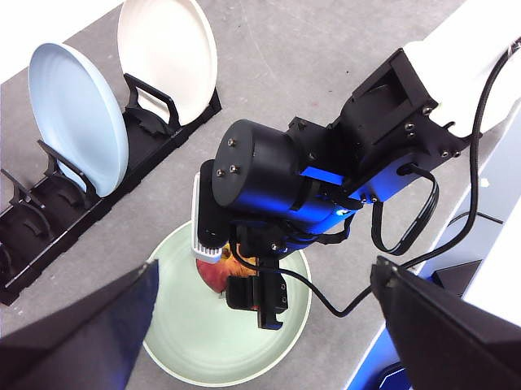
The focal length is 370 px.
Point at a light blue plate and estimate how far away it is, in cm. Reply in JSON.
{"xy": [77, 126], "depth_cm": 50.6}
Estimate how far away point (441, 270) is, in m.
1.166
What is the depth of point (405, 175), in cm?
23.4
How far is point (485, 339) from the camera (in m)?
0.079
